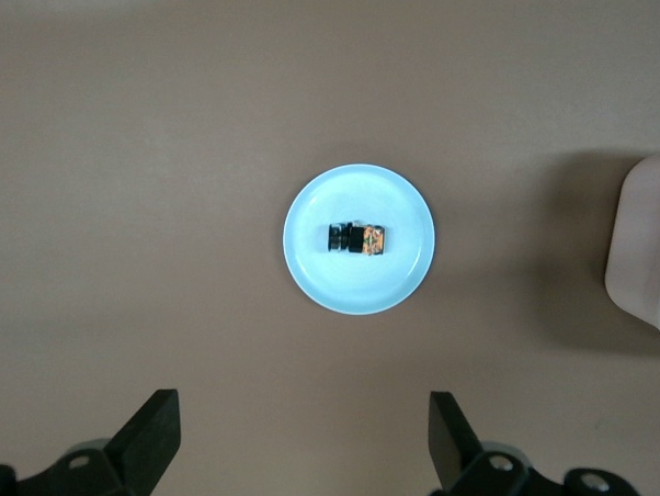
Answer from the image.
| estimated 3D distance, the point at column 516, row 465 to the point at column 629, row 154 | 55.3 centimeters. |
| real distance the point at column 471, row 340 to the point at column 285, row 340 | 24.5 centimeters. |
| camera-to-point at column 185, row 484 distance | 59.1 centimeters. |
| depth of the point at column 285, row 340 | 56.0 centimeters. |
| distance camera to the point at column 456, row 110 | 51.7 centimeters. |
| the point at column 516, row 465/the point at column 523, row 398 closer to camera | The point at column 516, row 465. |
